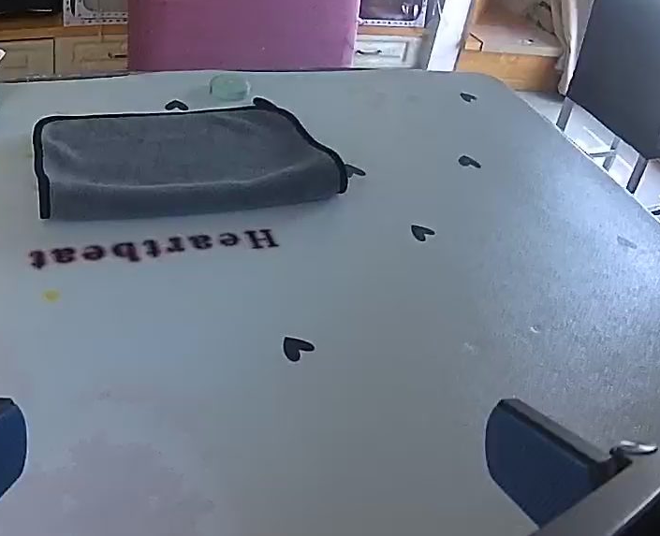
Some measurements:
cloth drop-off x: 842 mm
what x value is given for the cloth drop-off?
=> The cloth drop-off x is 842 mm.
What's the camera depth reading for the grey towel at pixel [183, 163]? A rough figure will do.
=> roughly 68 cm
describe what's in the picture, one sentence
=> A folded grey cloth with black edging lies on a pale table printed with dark hearts and the word Heartbeat, with a pink chair back behind it and dark blue gripper fingers in the foreground.
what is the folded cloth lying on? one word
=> Table
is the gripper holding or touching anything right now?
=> No, the gripper isn't holding or touching anything.
